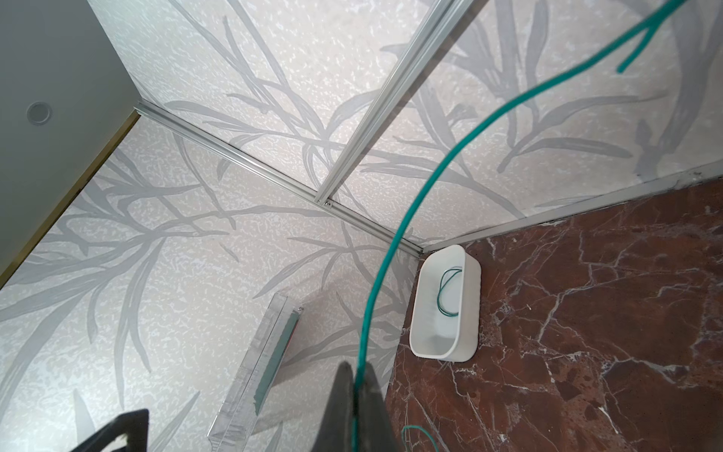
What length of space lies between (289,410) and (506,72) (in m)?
0.844

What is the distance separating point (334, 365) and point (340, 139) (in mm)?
603

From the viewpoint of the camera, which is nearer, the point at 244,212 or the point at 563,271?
the point at 563,271

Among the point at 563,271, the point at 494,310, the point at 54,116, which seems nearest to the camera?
the point at 563,271

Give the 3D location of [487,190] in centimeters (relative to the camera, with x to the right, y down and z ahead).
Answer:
(28.9, -7.5, 54.3)

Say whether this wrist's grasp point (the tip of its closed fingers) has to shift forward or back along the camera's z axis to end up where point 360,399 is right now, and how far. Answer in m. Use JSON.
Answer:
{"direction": "back", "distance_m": 0.020}

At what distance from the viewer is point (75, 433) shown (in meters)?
0.551

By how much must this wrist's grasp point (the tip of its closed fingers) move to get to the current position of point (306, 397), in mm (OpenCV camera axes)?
(-128, 400, 625)

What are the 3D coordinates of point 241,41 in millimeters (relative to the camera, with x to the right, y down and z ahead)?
(-192, -302, 441)

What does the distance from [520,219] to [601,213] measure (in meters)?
0.156

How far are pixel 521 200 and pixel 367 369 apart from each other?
0.574m

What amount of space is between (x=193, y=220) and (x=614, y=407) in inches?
35.24

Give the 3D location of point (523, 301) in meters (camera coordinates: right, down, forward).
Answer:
(0.318, 0.128, 0.470)

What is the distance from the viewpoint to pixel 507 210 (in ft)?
1.887

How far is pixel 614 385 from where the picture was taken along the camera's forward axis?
319 mm

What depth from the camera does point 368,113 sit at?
422mm

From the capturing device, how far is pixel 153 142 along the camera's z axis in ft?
2.362

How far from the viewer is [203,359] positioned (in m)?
0.657

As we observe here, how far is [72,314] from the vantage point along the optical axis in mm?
588

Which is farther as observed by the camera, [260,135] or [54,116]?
[54,116]

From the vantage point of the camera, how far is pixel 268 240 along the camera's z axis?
773mm

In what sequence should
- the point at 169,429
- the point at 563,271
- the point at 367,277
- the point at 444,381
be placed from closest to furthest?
the point at 563,271
the point at 444,381
the point at 169,429
the point at 367,277

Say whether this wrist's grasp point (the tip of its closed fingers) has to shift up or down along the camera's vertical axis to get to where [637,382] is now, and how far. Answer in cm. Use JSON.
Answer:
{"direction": "down", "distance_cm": 12.1}

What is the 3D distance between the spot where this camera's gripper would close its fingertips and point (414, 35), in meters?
0.353

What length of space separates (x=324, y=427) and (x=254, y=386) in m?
0.692

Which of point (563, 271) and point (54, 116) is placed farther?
point (54, 116)

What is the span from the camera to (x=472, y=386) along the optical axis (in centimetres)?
49.3
